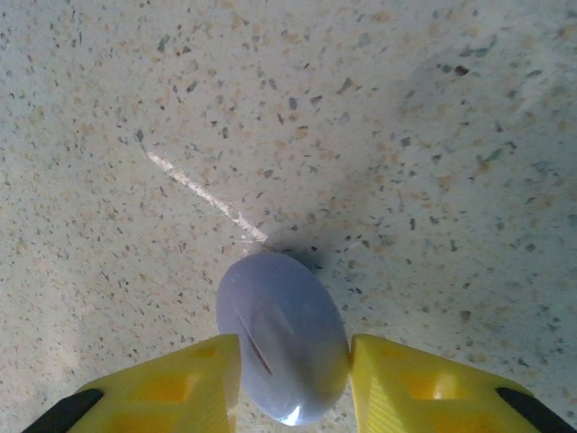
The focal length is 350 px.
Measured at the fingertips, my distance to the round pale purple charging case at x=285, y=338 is 11 mm.
